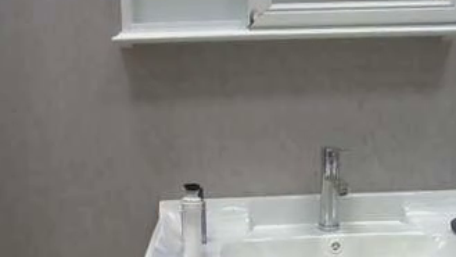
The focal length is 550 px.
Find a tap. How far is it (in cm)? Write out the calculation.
Pixel: (336, 185)
Edges: (331, 231), (335, 148)
Span in pixels = √((335 - 331)² + (231 - 148)²) = 83 px
True span ≈ 19.4 cm
Distance from the camera = focal length · true span / span in pixels = 550 · 19.4 / 83 = 128.6 cm
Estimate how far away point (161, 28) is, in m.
1.232
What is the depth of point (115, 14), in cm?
126.0
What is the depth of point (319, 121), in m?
1.302
